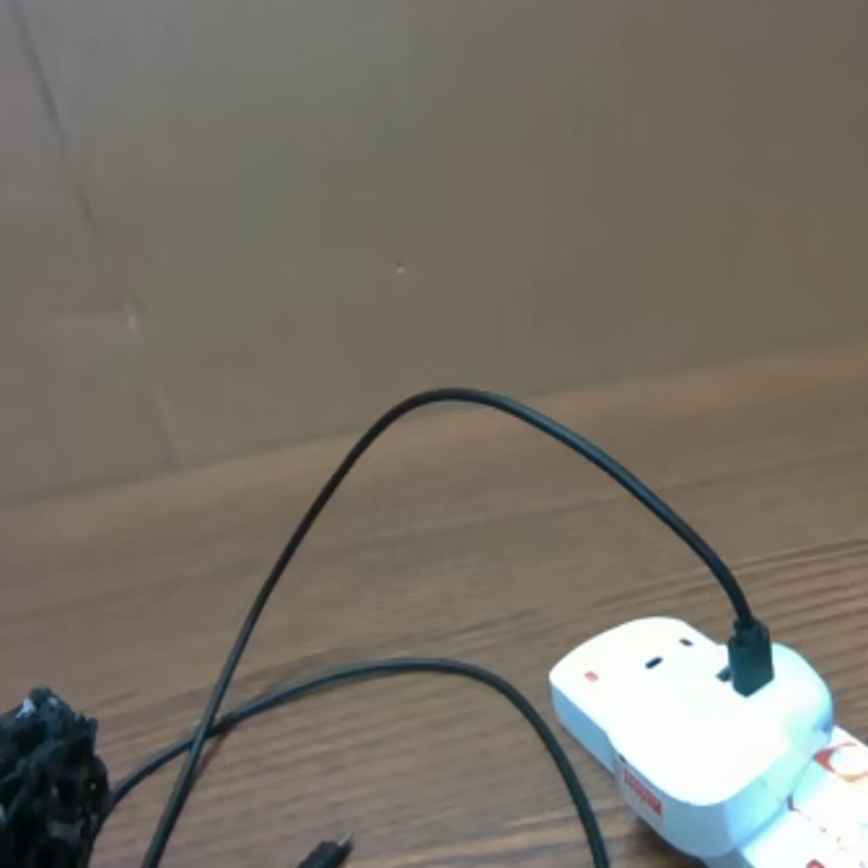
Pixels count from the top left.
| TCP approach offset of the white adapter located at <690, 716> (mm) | 131 |
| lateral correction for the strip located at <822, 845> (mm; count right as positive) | +88 |
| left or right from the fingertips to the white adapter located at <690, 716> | right |
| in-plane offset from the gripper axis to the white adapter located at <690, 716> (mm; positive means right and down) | +54, +117 |
